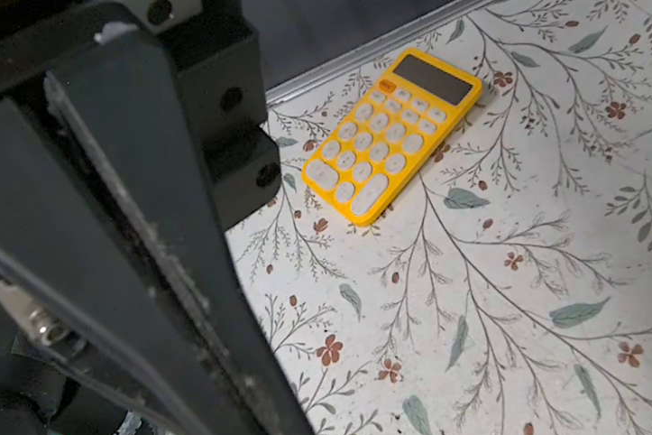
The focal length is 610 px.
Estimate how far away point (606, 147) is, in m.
0.41
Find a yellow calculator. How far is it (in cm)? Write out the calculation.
Location: (415, 105)
Edge pixels: (329, 203), (449, 65)
Apparent size = sqrt((449 - 329)^2 + (203 - 65)^2) = 183 px
Actual size: about 13.8 cm
Depth = focal length * actual size / apparent size = 610 * 13.8 / 183 = 46.0 cm
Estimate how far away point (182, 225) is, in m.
0.10
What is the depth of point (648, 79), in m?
0.42
